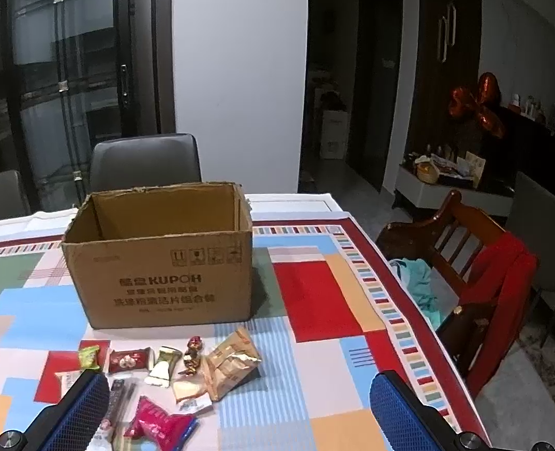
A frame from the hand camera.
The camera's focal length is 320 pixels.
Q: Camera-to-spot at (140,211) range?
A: 45.8cm
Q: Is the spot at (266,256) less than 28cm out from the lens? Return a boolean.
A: false
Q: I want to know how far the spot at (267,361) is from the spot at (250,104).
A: 125.1cm
